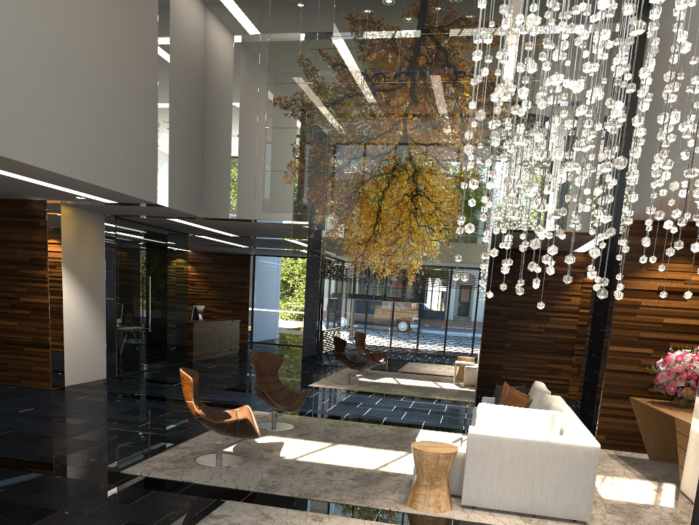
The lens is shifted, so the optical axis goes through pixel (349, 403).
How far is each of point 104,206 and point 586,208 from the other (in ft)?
26.3

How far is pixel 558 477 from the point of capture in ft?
15.5

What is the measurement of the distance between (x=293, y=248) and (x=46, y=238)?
3.72 m

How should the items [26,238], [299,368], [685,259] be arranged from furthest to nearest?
1. [299,368]
2. [26,238]
3. [685,259]

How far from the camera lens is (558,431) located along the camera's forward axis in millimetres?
4921

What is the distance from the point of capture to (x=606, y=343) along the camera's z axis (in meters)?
7.36

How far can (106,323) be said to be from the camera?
1030 cm

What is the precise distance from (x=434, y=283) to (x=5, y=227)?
6495 millimetres

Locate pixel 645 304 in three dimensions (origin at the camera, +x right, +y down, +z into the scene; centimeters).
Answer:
(355, -119, 706)

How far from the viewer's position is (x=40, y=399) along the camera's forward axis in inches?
327

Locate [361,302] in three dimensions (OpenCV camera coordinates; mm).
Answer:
(187, -1587, 9206)

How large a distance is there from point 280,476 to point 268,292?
14.3 m

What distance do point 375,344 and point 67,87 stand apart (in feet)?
16.9

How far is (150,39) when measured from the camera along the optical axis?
771cm

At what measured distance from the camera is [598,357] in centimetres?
773

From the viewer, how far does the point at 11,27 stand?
218 inches

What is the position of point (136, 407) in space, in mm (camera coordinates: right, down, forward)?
(-2973, 41, 8205)

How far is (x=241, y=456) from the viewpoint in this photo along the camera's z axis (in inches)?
240

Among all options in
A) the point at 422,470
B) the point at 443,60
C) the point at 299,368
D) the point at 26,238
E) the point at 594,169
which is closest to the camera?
the point at 594,169

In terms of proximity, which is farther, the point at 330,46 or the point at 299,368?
the point at 299,368

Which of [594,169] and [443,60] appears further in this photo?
[443,60]

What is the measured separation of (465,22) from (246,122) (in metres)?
3.55
